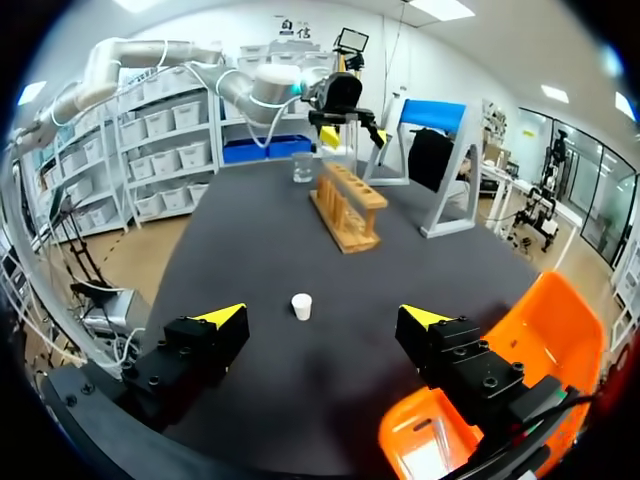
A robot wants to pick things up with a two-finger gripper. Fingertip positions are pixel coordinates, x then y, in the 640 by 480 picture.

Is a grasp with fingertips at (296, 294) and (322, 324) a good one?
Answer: Yes

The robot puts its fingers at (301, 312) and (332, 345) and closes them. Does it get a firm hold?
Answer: No

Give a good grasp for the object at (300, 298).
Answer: [[284, 312], [320, 309]]

